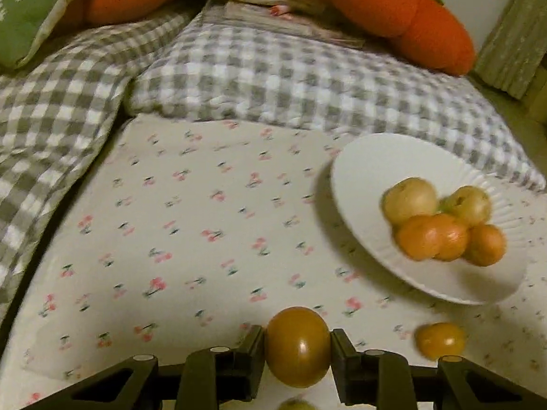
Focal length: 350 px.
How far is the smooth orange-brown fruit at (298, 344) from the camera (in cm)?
14.5
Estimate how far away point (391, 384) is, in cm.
8.4
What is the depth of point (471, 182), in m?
0.358
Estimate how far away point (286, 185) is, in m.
0.335
